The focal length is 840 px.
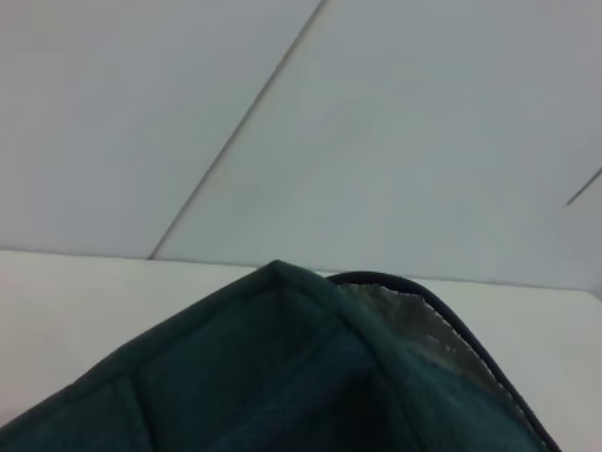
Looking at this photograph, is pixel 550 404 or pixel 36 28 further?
pixel 550 404

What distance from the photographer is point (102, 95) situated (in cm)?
39.8

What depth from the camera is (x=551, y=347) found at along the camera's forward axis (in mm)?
759

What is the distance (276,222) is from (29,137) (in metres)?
0.187

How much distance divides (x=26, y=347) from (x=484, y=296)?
1.490ft

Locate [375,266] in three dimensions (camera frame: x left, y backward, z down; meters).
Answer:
(-0.058, -0.650, 0.032)

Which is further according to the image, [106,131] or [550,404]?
[550,404]

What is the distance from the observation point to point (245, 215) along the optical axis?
521mm

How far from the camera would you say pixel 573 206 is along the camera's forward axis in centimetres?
73.4

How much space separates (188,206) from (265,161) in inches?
2.04

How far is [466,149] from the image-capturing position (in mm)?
583

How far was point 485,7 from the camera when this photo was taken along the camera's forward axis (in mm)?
479

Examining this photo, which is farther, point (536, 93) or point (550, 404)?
point (550, 404)

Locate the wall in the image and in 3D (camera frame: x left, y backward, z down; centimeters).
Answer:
(134, 70), at (7.8, -39.5, -7.3)

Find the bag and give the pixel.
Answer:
(272, 444)

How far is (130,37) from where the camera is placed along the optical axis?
380 millimetres

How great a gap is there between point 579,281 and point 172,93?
1.953 ft

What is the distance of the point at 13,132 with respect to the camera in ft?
1.281

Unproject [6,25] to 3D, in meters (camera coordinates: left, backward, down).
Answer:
(0.121, -0.348, -0.083)
